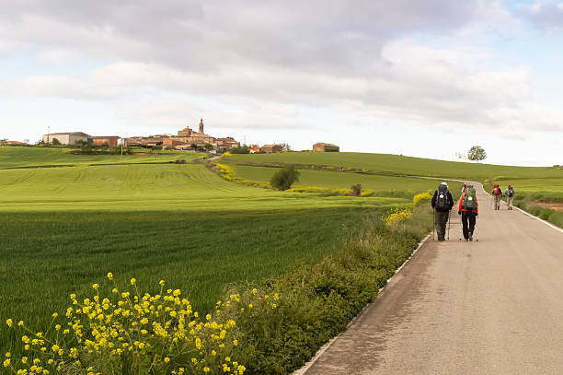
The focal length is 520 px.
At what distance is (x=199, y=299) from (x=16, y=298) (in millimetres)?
3755

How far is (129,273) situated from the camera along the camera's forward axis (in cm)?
1241

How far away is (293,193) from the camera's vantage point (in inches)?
2296

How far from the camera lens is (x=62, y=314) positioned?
8.12 m

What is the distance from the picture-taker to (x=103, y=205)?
39500 mm

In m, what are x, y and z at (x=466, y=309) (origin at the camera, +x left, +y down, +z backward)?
(-3.06, 2.00, -8.51)

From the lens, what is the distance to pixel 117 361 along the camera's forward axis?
475 centimetres

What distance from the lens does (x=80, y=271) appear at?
12.9 meters

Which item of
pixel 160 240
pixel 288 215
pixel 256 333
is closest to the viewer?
pixel 256 333

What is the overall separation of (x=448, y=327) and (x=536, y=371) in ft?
5.96

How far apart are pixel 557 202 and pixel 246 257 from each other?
136 feet

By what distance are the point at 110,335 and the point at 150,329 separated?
7.73 feet

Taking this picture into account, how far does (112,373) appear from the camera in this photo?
4613 mm

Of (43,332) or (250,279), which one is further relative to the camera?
(250,279)

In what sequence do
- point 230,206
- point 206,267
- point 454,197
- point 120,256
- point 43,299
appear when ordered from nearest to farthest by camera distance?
point 43,299, point 206,267, point 120,256, point 230,206, point 454,197

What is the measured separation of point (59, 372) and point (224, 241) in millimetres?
14334

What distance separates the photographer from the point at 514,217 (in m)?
28.9

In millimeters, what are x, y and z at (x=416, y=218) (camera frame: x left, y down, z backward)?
(-6137, 1424, -23484)

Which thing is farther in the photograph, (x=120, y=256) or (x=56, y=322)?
(x=120, y=256)

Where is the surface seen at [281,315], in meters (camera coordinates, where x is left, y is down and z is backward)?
(-0.01, 1.72, -6.95)

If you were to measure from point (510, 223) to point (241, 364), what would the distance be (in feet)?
75.8

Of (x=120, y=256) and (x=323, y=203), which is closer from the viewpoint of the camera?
(x=120, y=256)

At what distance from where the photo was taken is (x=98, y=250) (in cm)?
1725
